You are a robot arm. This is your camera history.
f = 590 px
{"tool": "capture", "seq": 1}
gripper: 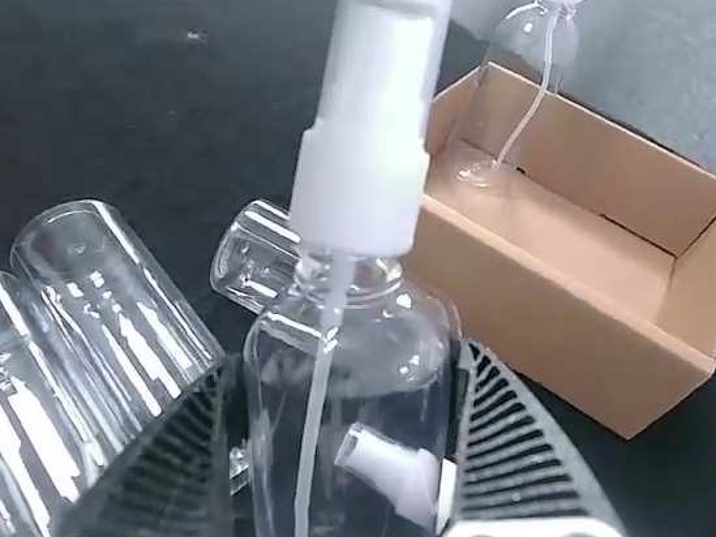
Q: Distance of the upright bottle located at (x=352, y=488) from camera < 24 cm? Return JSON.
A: {"result": true}
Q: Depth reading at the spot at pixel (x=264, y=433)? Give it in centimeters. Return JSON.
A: {"result_cm": 12}
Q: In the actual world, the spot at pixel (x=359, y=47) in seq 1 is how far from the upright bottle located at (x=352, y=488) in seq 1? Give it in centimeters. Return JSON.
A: {"result_cm": 8}
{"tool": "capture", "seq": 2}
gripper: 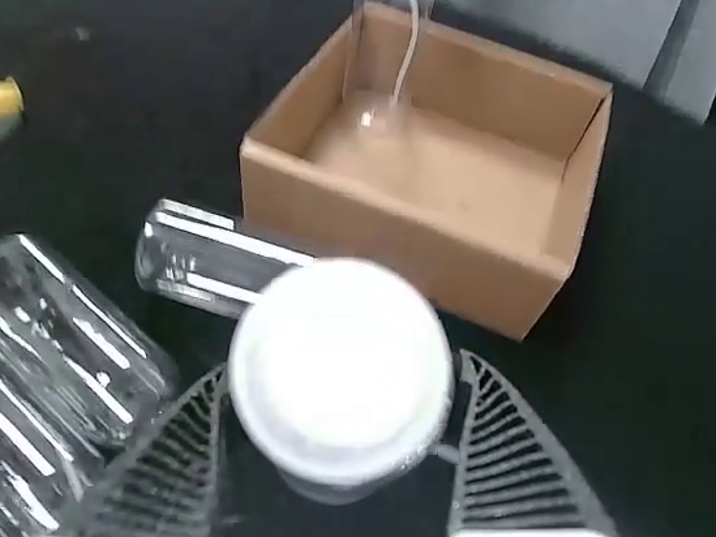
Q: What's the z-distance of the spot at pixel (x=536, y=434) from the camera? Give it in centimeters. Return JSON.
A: {"result_cm": 10}
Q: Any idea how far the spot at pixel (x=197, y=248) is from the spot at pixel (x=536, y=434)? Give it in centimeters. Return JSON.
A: {"result_cm": 20}
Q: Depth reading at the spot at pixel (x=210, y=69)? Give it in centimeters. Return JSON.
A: {"result_cm": 37}
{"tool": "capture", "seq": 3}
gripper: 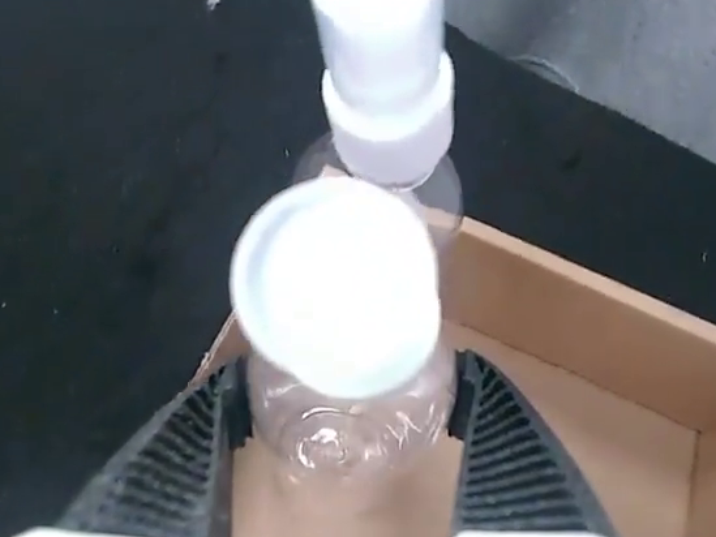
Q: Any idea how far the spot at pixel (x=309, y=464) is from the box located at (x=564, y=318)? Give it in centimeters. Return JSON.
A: {"result_cm": 11}
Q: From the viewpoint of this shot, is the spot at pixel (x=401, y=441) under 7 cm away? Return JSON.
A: {"result": false}
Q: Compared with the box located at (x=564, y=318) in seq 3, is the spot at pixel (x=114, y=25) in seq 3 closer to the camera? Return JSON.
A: {"result": false}
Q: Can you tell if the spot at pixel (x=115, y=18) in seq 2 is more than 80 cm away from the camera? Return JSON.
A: {"result": false}
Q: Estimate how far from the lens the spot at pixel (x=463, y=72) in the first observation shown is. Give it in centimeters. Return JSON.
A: {"result_cm": 43}
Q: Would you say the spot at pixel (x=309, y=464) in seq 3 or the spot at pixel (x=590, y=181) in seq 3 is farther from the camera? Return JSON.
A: {"result": "spot at pixel (x=590, y=181) in seq 3"}
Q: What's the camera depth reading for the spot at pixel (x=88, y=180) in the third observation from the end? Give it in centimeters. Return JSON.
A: {"result_cm": 26}
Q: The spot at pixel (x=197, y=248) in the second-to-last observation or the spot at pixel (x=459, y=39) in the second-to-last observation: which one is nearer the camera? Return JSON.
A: {"result": "spot at pixel (x=197, y=248) in the second-to-last observation"}
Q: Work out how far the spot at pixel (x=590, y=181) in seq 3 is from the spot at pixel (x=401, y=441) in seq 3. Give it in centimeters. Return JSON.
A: {"result_cm": 17}
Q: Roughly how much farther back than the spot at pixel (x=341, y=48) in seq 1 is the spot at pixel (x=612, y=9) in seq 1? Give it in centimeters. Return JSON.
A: {"result_cm": 53}
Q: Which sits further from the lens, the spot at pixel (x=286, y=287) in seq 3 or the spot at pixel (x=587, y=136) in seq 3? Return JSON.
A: {"result": "spot at pixel (x=587, y=136) in seq 3"}
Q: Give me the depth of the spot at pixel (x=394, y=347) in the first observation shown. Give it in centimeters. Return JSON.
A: {"result_cm": 12}
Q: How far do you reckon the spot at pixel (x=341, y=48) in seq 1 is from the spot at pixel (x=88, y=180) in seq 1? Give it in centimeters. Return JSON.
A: {"result_cm": 20}
